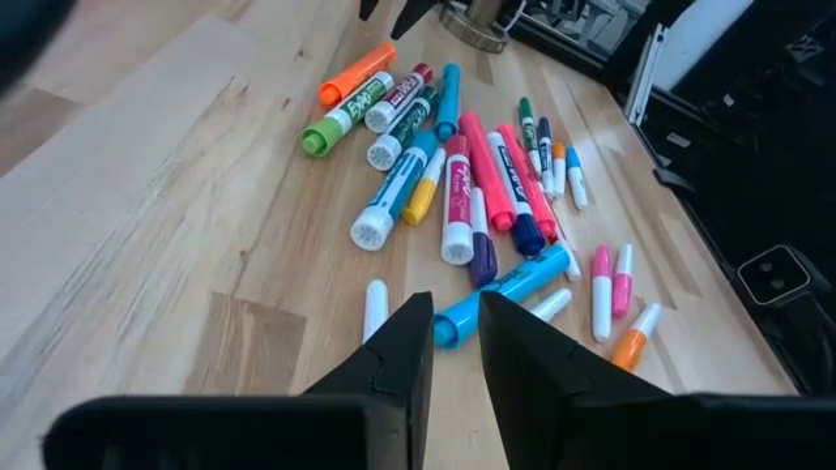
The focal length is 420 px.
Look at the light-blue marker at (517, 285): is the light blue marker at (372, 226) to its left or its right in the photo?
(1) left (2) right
(1)
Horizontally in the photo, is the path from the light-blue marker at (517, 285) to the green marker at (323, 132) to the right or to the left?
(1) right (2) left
(2)
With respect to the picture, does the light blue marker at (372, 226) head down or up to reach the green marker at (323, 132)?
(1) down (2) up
(2)
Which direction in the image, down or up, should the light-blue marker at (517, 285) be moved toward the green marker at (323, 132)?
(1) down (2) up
(2)
